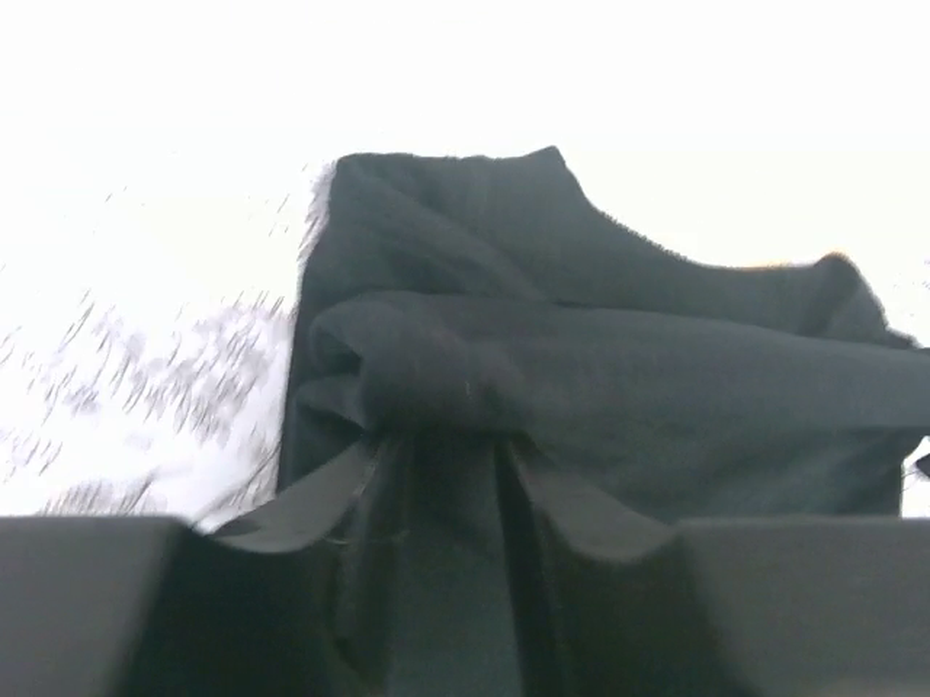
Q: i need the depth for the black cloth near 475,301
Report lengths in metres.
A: Approximately 0.151 m.
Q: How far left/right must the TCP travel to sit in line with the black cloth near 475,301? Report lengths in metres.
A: Maybe 0.007 m right.
